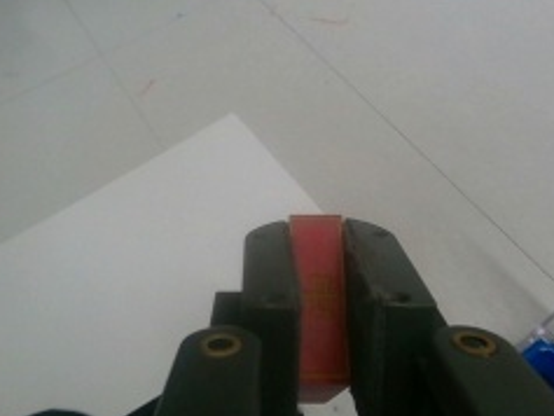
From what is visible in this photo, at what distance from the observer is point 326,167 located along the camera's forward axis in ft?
0.724

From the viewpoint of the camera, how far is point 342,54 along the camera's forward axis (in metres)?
0.259

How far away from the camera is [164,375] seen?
0.177 m

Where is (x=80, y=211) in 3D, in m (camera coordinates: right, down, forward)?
(-0.086, 0.002, 0.221)

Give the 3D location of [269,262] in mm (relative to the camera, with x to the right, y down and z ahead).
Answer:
(-1, 10, 93)

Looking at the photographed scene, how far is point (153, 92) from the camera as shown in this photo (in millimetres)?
259

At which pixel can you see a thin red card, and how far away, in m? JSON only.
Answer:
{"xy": [319, 307], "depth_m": 0.096}

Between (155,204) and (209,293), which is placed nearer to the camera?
(209,293)

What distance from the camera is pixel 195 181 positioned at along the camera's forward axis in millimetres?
224

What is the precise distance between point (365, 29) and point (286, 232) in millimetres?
188

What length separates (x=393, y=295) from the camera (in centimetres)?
7.9

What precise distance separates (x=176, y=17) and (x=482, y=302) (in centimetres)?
22.1

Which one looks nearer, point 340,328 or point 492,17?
point 340,328

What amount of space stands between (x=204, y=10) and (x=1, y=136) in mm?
129

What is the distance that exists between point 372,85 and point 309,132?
1.60 inches

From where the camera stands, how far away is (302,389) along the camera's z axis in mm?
93

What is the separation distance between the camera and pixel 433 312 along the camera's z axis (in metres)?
0.077

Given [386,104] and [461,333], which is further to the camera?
[386,104]
